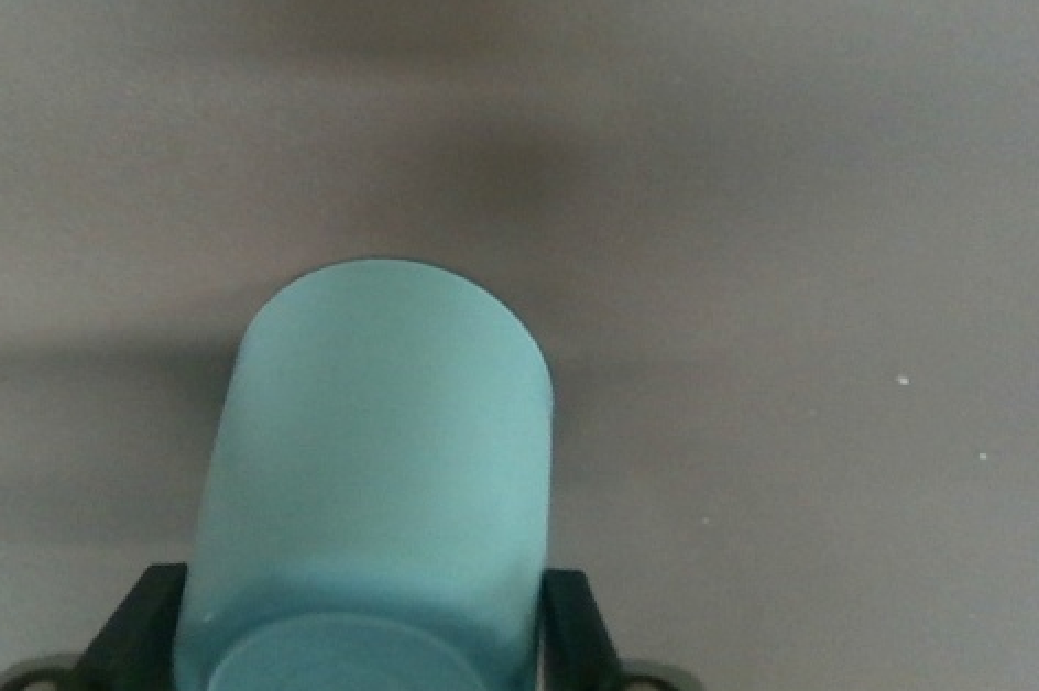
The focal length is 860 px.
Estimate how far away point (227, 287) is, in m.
0.189
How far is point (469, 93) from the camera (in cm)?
16.8
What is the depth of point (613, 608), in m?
0.230
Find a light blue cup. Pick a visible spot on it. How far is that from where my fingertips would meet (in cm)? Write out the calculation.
Where the fingertips would meet: at (372, 608), depth ≈ 16.4 cm
Light blue cup: at (357, 648), depth ≈ 12.3 cm
Ahead = object depth - fingertip depth = 12.3 - 16.4 = -4.1 cm
Right of the fingertips ≈ 0.1 cm
Down from the fingertips ≈ -0.9 cm
Distance = sqrt(ahead^2 + right^2 + down^2) = sqrt((-4.1)^2 + 0.1^2 + (-0.9)^2) = 4.2 cm
